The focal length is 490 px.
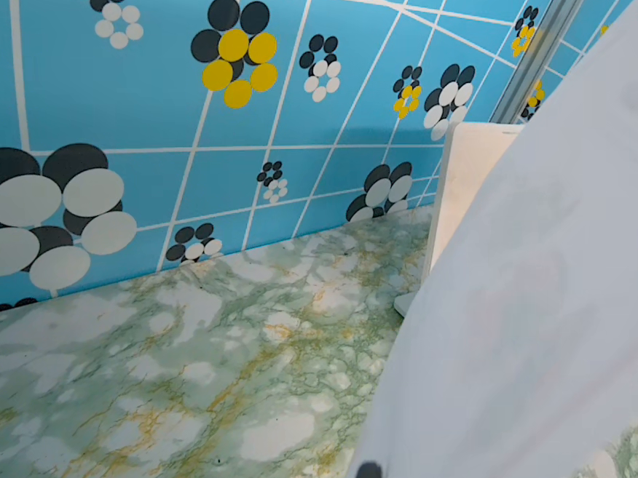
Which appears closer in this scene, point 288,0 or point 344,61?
point 288,0

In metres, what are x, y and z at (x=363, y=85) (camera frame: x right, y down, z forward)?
(0.063, -0.193, 0.639)

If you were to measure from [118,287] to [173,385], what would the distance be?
0.465 feet

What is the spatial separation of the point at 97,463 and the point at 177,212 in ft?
0.84

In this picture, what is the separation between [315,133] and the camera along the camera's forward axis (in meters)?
0.65

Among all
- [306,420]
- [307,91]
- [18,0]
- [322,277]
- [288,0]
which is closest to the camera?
[18,0]

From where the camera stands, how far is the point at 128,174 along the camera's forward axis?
53.0 cm

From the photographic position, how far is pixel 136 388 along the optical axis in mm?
524

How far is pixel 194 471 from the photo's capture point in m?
0.48

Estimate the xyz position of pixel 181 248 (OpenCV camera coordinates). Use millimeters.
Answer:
(-168, 9, 643)

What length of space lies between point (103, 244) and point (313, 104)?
0.935ft

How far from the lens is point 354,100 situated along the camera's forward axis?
65.0 cm

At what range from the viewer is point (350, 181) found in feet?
2.51

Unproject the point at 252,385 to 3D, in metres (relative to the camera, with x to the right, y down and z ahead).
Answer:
(-0.069, 0.152, 0.564)

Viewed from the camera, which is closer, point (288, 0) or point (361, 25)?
point (288, 0)

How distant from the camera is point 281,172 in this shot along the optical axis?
663mm

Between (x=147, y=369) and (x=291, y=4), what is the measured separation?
15.29 inches

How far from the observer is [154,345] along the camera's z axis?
0.56 meters

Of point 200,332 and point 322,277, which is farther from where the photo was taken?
point 322,277

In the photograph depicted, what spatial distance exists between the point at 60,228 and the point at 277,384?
0.28m

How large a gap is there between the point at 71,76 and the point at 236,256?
1.072ft

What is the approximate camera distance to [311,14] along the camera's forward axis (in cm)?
52.5

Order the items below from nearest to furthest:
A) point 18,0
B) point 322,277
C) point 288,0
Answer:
point 18,0 < point 288,0 < point 322,277
